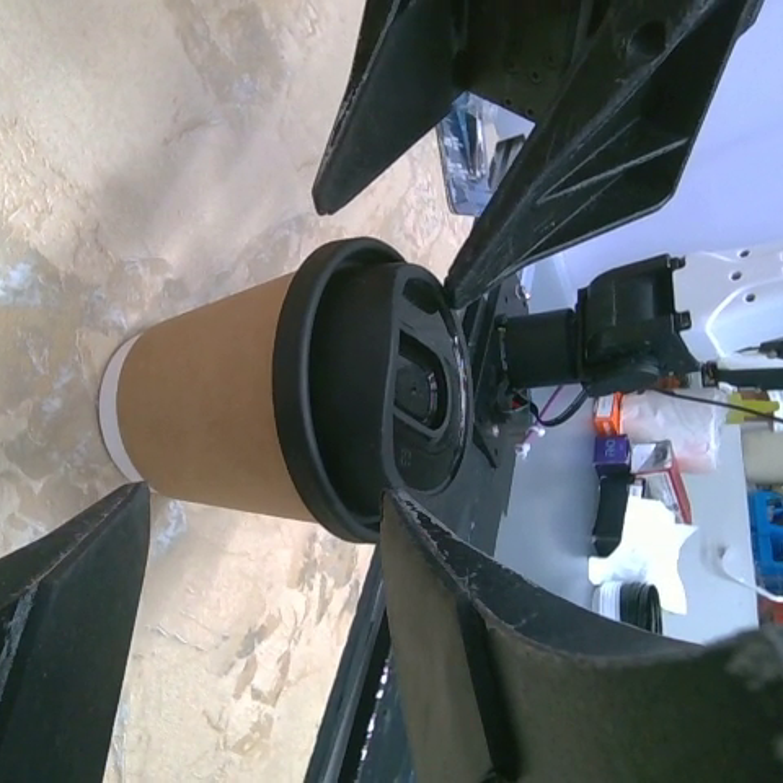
Query: How much more must the gripper move forward for its fingers to be level with the black lid at (x=369, y=354)?
a) 3.2 centimetres
b) 6.0 centimetres
c) 1.7 centimetres
d) 11.4 centimetres
Result: a
Query: L/R offset to the black lid at (x=369, y=354) from the tips?
a) 2.6 centimetres to the right
b) 2.6 centimetres to the left
Result: a
